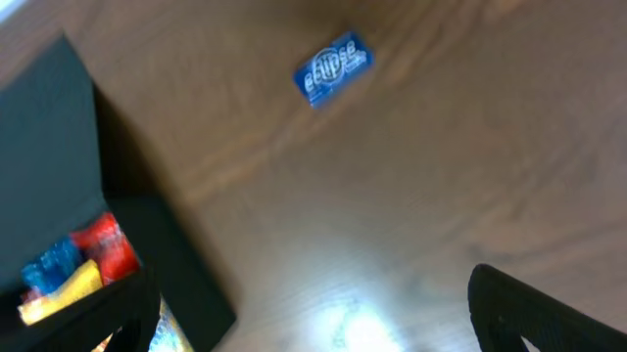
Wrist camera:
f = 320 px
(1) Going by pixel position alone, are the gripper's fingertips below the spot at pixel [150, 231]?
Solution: Yes.
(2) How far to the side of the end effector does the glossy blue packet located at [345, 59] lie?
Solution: My estimate is 3.2 cm to the right.
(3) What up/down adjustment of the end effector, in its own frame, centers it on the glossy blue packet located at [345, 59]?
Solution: Shift 4.5 cm up to line up.
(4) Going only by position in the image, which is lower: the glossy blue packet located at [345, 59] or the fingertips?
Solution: The fingertips are lower in the image.
